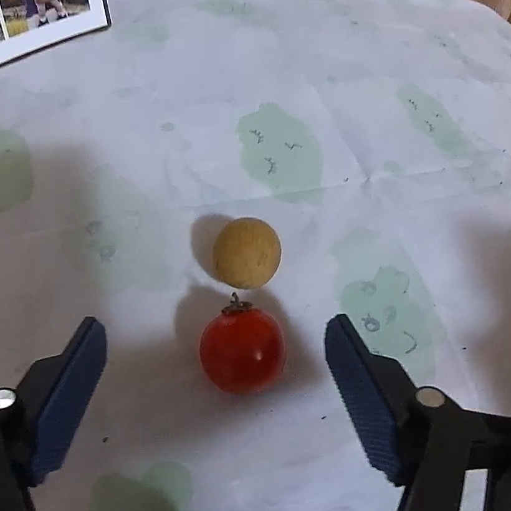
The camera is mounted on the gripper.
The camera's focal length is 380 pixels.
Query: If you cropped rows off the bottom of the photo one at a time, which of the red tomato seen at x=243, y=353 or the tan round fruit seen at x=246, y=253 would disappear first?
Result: the red tomato
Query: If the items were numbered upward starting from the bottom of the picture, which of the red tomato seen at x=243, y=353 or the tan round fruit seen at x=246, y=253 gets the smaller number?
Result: the red tomato
